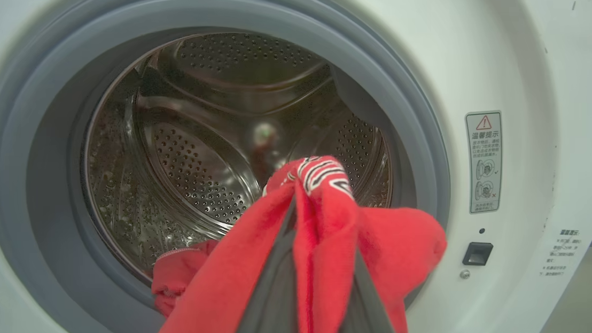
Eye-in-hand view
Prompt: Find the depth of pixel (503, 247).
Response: 0.184 m, roughly.

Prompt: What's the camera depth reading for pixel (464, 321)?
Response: I'd say 0.209 m.

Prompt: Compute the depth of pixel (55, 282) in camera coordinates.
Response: Approximately 0.230 m.

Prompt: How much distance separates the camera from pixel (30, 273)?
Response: I'd say 0.221 m.

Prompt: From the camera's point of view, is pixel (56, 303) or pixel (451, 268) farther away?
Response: Probably pixel (56, 303).

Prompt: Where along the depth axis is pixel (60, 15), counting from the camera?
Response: Depth: 0.156 m.

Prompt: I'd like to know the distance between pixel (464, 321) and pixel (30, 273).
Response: Close to 0.377 m.

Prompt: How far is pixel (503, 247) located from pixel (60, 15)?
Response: That's roughly 0.338 m.

